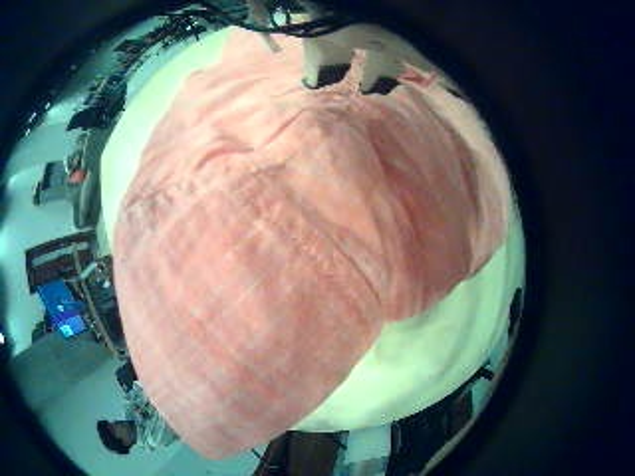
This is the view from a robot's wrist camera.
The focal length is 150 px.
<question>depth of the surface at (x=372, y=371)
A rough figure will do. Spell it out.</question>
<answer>one hundred three millimetres</answer>
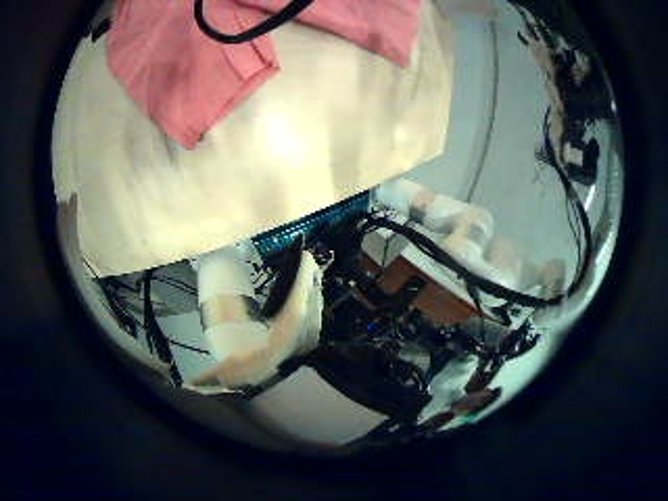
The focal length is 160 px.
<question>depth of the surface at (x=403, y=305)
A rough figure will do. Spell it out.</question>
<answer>one hundred eighty-three millimetres</answer>
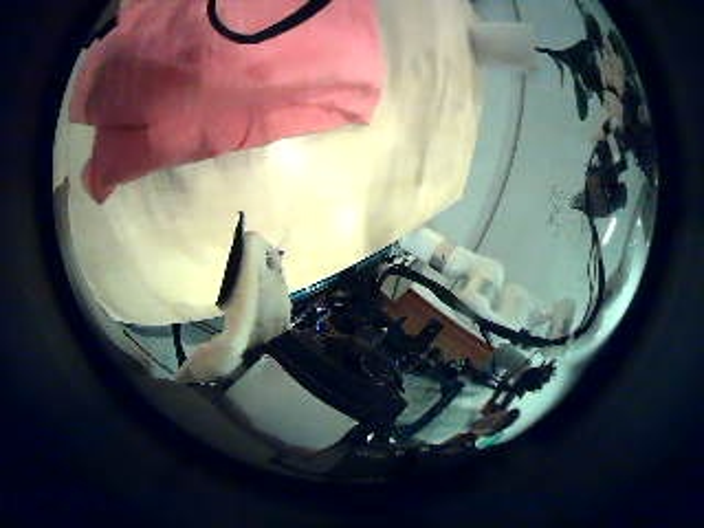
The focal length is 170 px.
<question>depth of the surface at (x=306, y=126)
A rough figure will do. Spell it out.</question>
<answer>one hundred fifty-seven millimetres</answer>
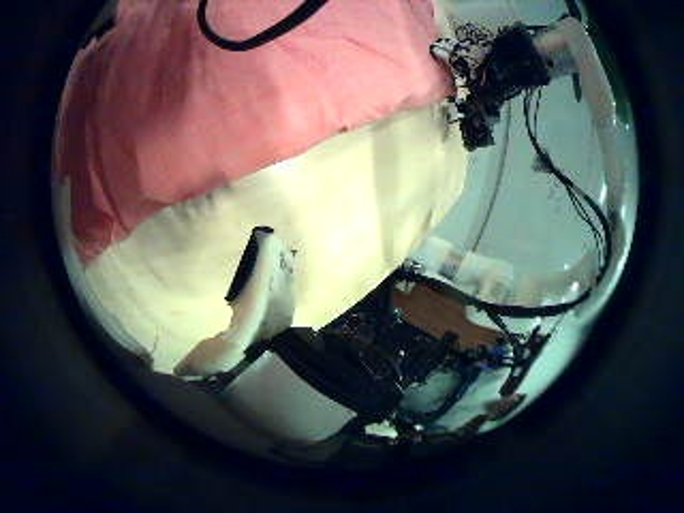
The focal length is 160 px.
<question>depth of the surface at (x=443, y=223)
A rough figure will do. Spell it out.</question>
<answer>one thousand one hundred sixty-seven millimetres</answer>
